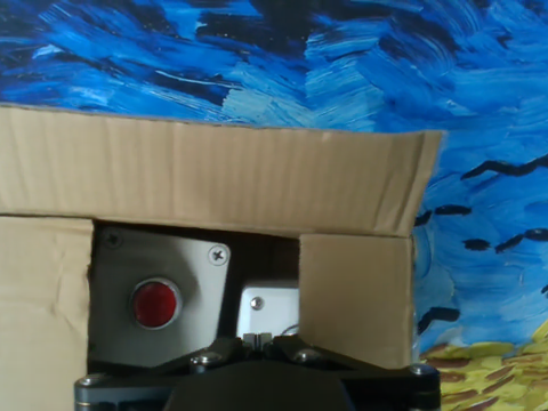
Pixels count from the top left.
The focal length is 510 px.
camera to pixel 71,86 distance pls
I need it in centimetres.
Depth: 37.9 centimetres.

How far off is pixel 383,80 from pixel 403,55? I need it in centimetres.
Looks like 2.6 centimetres.

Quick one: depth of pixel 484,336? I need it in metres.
Somewhere near 0.393 metres.

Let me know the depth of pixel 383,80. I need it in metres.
Close to 0.398 metres.

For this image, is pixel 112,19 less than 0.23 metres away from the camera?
no

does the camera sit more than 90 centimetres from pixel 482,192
no

